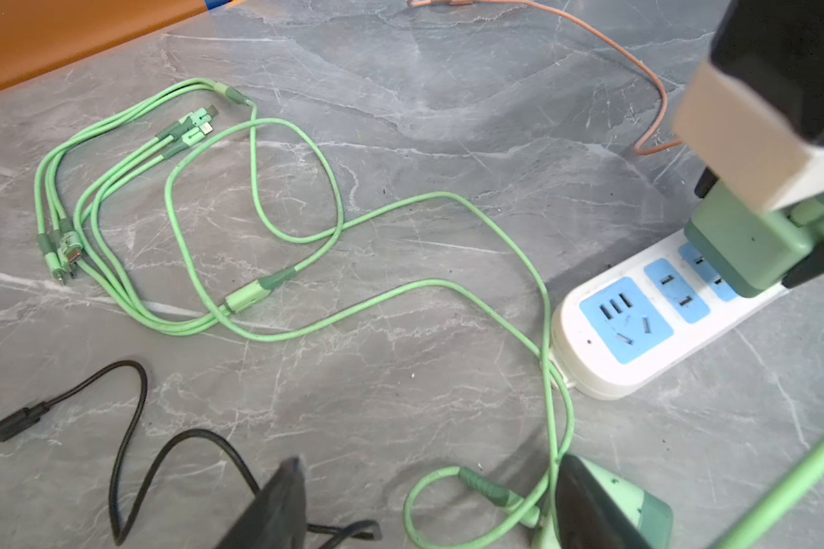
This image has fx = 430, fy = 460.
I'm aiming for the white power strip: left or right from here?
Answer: Right.
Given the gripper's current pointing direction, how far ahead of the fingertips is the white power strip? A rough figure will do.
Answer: 117 millimetres.
